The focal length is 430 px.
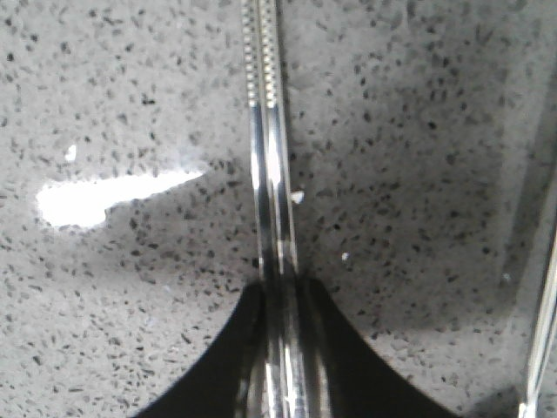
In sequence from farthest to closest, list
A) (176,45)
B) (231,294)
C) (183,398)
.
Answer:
(231,294) > (176,45) > (183,398)

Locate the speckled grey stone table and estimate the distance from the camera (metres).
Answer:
(113, 287), 0.121 metres

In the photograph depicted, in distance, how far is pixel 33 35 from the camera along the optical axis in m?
0.10

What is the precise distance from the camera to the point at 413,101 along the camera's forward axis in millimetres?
105

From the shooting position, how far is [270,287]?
0.12 metres

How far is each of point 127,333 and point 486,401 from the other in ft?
0.36

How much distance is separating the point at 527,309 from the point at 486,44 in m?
0.07

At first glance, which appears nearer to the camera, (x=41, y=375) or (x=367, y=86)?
(x=367, y=86)

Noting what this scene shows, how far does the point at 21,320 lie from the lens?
0.12 m

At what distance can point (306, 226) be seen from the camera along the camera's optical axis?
0.379 feet

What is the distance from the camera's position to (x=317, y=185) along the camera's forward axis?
11.2cm

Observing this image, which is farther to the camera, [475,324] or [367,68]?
[475,324]

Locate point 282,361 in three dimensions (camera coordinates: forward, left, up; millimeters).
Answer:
(125, -2, -47)

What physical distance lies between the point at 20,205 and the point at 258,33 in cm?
7.6

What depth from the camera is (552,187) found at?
11.2 cm

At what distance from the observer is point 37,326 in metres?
0.12

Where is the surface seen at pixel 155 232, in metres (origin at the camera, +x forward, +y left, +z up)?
(0.116, 0.032, -0.009)
